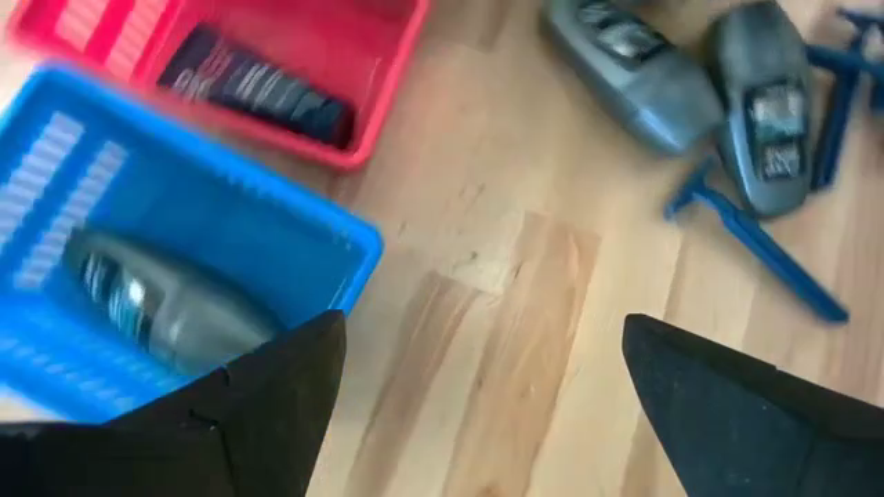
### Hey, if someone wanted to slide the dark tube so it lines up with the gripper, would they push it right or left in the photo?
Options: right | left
right

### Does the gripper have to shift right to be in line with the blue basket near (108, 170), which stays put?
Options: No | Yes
No

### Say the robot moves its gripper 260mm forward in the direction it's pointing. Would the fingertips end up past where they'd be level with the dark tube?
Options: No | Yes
Yes

